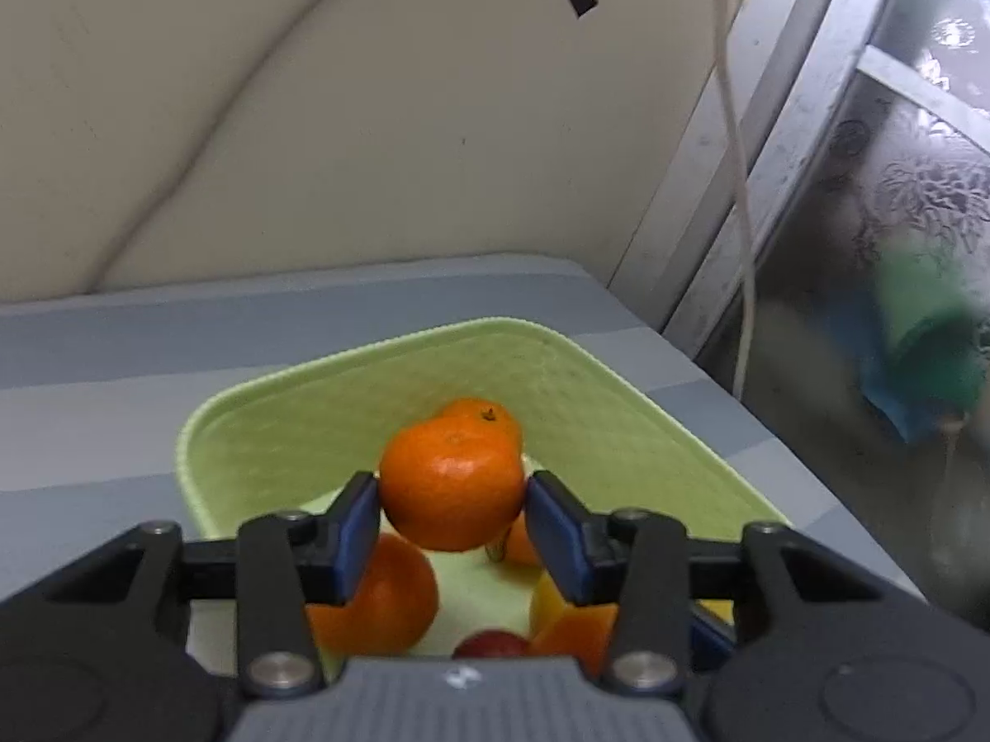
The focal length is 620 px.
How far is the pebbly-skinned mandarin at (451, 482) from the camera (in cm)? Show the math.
Real size ≈ 3.2 cm
Endpoints: (448, 417), (455, 550)
Size in the image = √((455 − 448)² + (550 − 417)²) = 133 px
Depth = focal length × real size ÷ size in the image = 620 × 3.2 ÷ 133 = 14.9 cm
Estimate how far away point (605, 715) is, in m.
0.05
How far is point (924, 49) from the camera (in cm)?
32.3
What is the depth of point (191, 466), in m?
0.16
